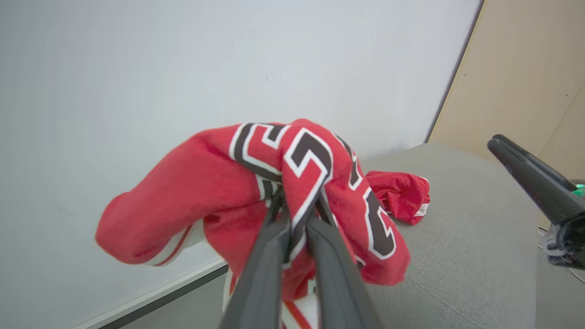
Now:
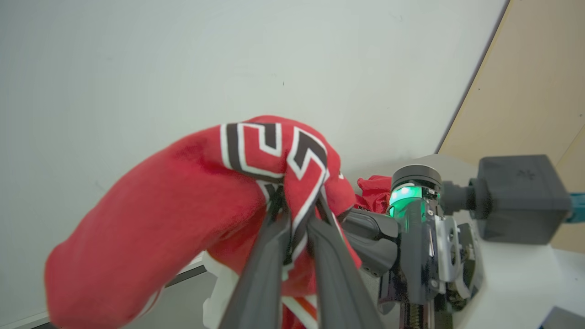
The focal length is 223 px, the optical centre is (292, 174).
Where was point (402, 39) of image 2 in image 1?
[390, 26]
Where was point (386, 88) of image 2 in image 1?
[376, 79]
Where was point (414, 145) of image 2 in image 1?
[404, 137]
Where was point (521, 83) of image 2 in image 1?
[506, 68]
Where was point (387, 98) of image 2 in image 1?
[377, 89]
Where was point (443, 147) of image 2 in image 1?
[432, 137]
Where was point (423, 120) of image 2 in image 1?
[412, 111]
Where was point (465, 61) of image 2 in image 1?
[449, 48]
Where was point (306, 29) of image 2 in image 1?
[290, 15]
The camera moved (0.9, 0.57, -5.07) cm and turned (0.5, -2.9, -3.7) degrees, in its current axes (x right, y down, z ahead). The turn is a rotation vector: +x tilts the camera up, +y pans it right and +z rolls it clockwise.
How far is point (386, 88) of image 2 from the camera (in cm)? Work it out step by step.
Match in image 1: (376, 79)
Lens distortion: small
With the camera's turn undone = (376, 79) rotated by (-0.5, 2.9, 3.7) degrees = (395, 85)
Parallax in x = 395 - 386 = 9 px, too small to triangulate
Depth by eye ≈ 87.5 cm
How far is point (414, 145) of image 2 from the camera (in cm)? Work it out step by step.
Match in image 1: (404, 137)
Lens distortion: small
With the camera's turn undone = (404, 137) rotated by (-0.5, 2.9, 3.7) degrees = (421, 146)
Parallax in x = 421 - 414 = 7 px, too small to triangulate
Depth by eye ≈ 132.1 cm
